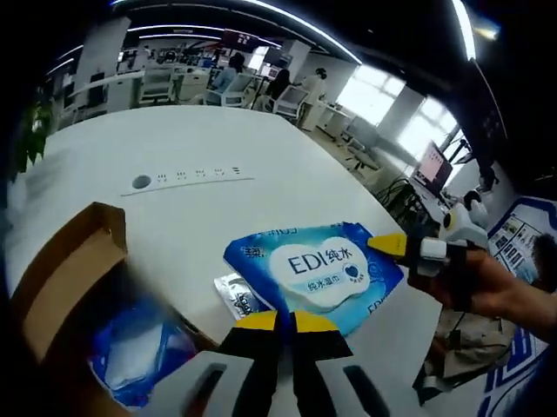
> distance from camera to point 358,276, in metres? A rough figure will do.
Around 0.16 metres.
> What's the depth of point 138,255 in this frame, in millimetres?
Around 188 millimetres.
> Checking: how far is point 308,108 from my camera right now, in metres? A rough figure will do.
Around 2.87 metres.
